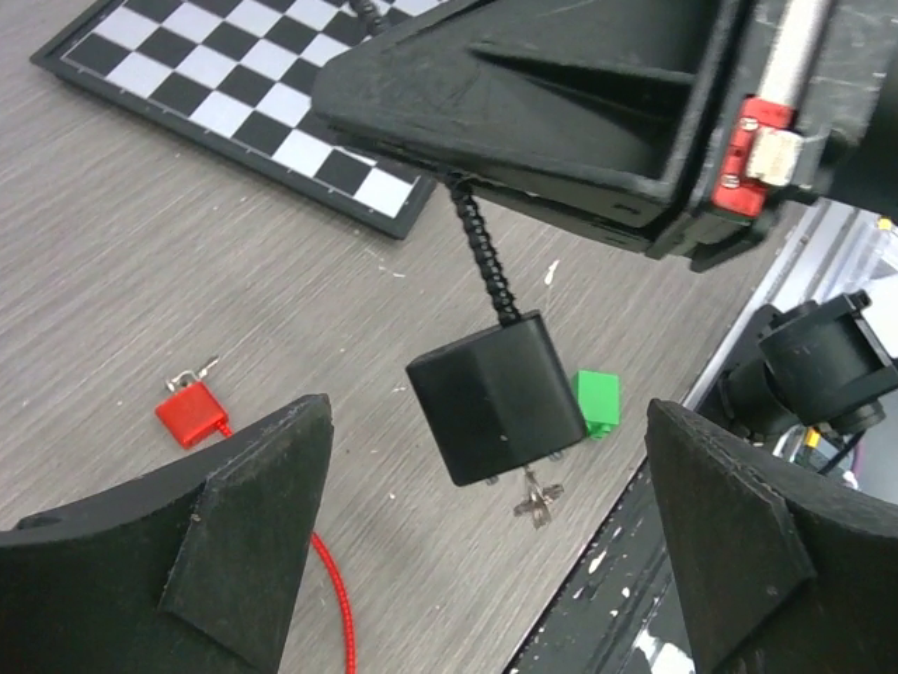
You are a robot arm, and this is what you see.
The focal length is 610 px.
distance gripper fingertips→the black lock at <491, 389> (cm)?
1.9 centimeters
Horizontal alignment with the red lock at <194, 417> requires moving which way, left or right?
Left
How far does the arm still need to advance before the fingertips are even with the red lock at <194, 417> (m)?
0.128 meters
